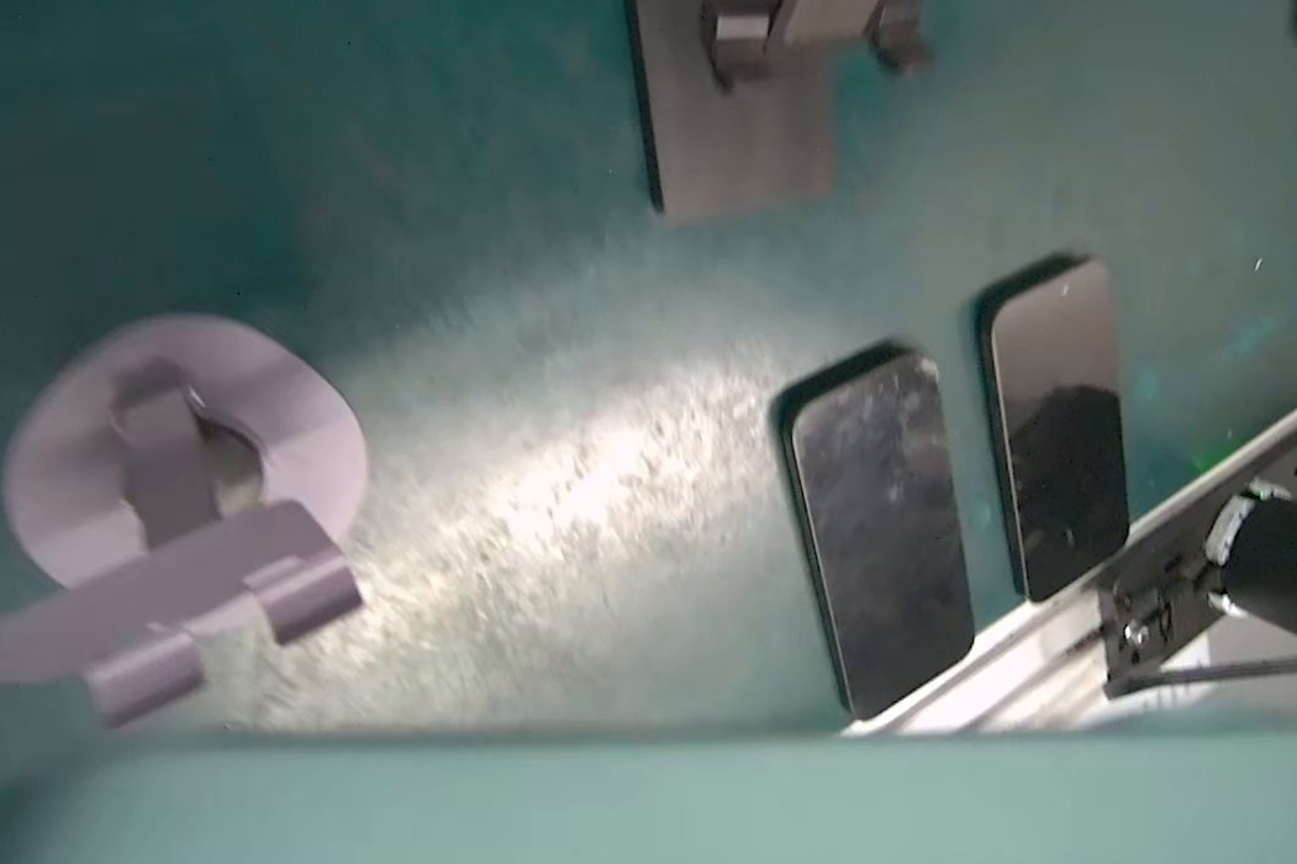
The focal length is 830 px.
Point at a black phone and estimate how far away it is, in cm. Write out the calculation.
Position in the image: (1053, 364)
Opposite edges: (1043, 267), (1074, 581)
Apparent size = sqrt((1074 - 1043)**2 + (581 - 267)**2) = 316 px
True size ~ 14.7 cm
Distance = focal length * true size / apparent size = 830 * 14.7 / 316 = 38.6 cm
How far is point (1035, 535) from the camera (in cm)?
38.6
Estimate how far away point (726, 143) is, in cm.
28.2
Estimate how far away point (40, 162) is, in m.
0.208
